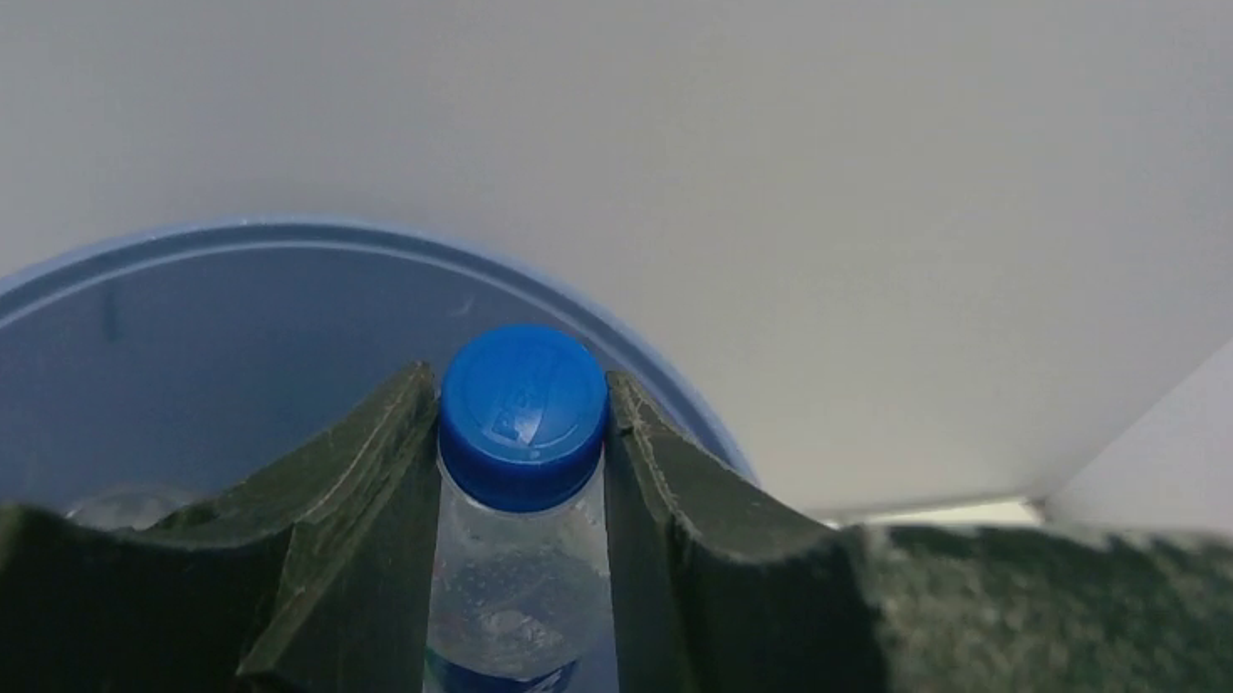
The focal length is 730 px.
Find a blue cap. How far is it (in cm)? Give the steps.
Position in the image: (525, 386)
Edges: (523, 326), (523, 510)
Apparent span = 510 - 326 = 184 px
Actual span: about 3.1 cm
Distance = focal length * actual span / apparent span = 730 * 3.1 / 184 = 12.3 cm
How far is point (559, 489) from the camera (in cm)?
12.0
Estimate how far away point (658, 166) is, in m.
0.315
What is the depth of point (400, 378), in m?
0.132
